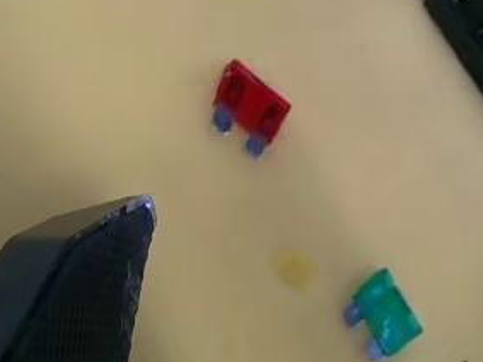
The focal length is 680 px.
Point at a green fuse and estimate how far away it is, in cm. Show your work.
Position in the image: (384, 309)
Endpoints: (360, 285), (401, 350)
Apparent span = sqrt((401 - 360)^2 + (350 - 285)^2) = 77 px
Actual span ≈ 1.7 cm
Distance = focal length * actual span / apparent span = 680 * 1.7 / 77 = 15.0 cm
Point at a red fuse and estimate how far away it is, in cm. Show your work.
Position in the image: (253, 105)
Endpoints: (217, 86), (279, 131)
Apparent span = sqrt((279 - 217)^2 + (131 - 86)^2) = 77 px
Actual span ≈ 1.7 cm
Distance = focal length * actual span / apparent span = 680 * 1.7 / 77 = 15.0 cm
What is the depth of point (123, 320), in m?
0.088
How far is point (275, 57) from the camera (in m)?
0.172
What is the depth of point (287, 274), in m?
0.142
